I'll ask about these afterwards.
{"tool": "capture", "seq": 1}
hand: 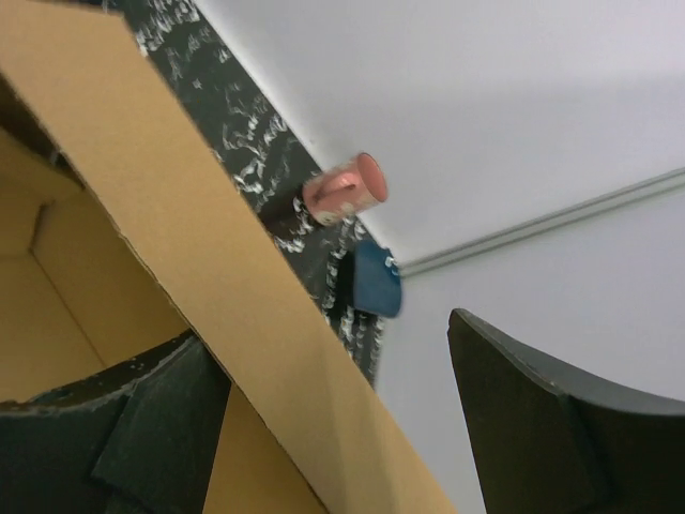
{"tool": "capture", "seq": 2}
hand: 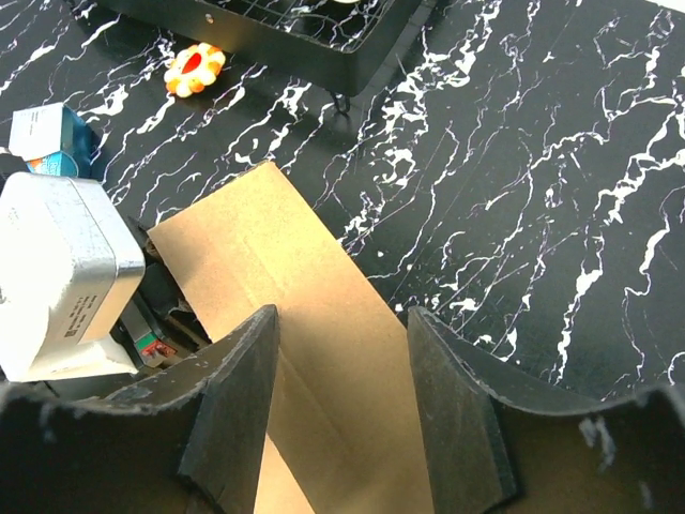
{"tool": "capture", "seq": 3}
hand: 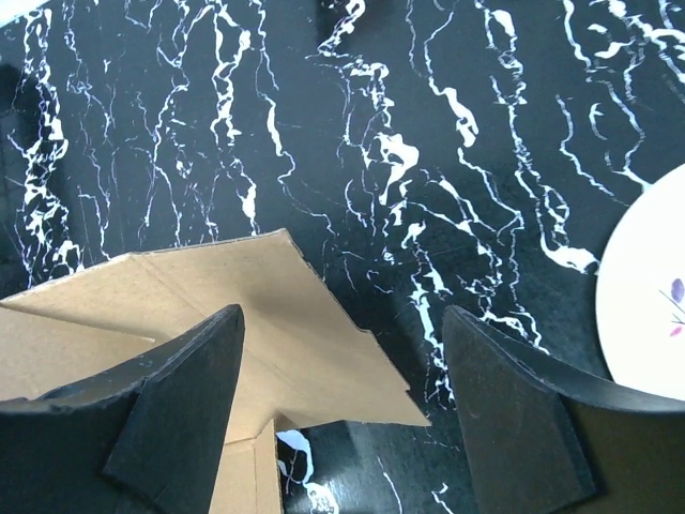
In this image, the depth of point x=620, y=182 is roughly 26.7 centimeters.
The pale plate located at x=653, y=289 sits 24.0 centimeters from the camera.
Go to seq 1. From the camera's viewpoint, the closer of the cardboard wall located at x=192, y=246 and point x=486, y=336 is point x=486, y=336.
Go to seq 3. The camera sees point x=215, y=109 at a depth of 37.3 centimeters.
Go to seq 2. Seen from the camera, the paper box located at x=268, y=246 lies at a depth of 16.2 centimeters.
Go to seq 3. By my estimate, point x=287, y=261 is 13.5 centimeters from the camera.
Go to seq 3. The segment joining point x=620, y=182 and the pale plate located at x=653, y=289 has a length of 7.2 centimeters.
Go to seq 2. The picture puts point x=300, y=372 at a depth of 14.5 centimeters.
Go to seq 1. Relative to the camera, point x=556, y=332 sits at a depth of 65.1 centimeters.
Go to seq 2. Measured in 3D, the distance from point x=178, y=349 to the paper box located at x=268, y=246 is 5.9 centimeters.
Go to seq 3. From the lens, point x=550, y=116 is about 28.9 centimeters away.
